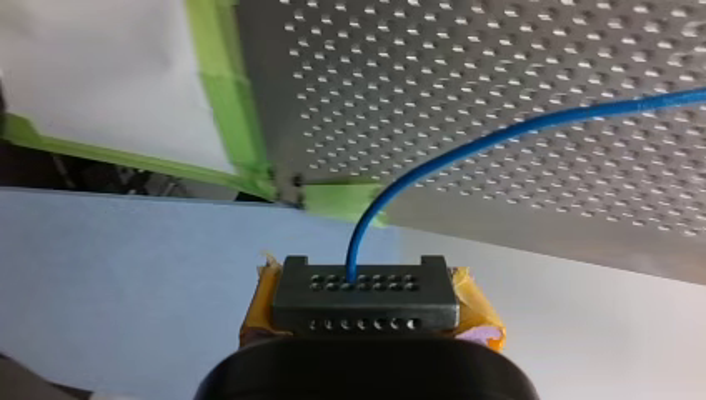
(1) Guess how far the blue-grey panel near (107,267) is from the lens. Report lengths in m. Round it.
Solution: about 0.62 metres
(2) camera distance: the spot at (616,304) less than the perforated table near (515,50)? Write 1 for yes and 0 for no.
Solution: 0
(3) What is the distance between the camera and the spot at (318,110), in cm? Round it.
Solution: about 41 centimetres
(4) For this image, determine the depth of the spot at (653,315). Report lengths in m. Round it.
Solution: about 0.54 metres
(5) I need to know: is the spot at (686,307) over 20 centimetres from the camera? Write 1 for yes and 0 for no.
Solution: 1
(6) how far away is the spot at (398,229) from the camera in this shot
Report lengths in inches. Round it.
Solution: about 21 inches
